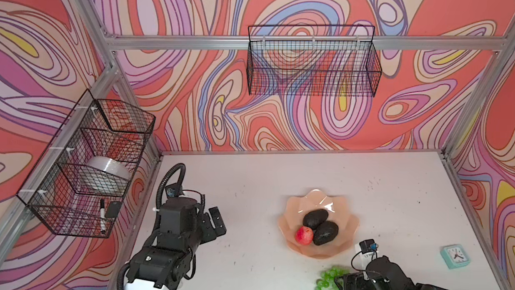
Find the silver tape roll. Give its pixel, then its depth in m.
(111, 165), 0.749 m
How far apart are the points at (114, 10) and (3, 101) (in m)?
0.417
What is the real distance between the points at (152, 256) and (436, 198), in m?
0.964
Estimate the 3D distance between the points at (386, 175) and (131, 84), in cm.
97.0
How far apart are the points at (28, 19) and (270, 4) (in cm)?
57.1
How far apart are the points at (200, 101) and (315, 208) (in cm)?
56.0
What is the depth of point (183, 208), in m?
0.554
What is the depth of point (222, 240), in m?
0.984
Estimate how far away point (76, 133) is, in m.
0.746
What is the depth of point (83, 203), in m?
0.759
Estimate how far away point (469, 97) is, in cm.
109.4
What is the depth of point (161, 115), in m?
1.131
